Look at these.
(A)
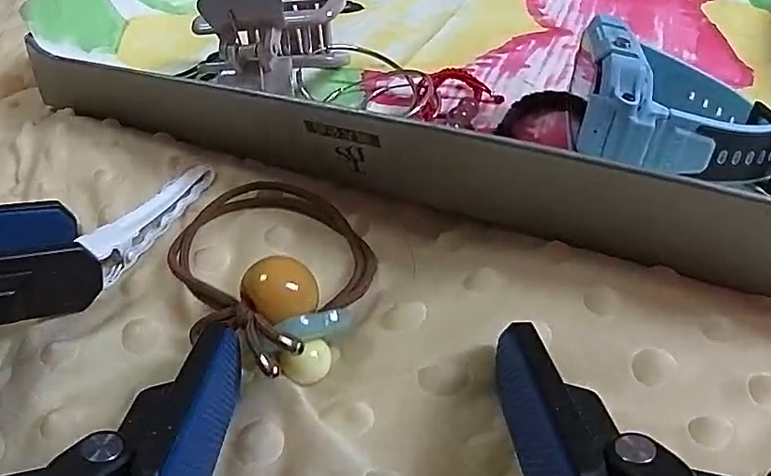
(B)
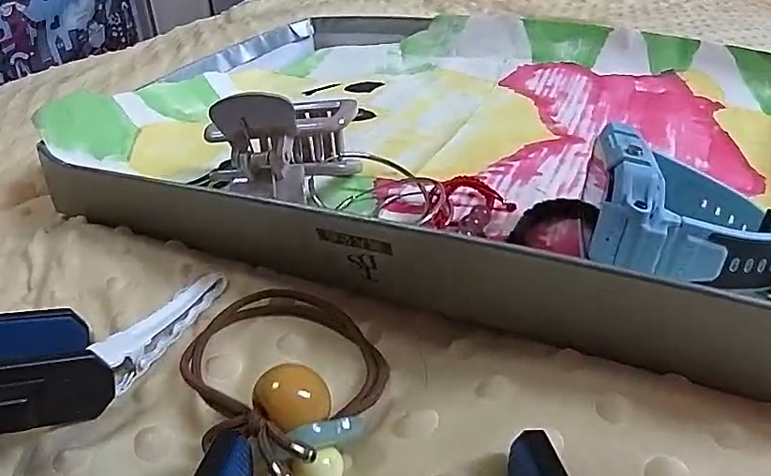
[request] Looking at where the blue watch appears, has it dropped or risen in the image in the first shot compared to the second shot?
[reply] risen
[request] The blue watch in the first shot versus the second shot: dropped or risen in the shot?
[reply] risen
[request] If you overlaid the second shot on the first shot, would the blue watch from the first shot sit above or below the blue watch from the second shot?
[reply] above
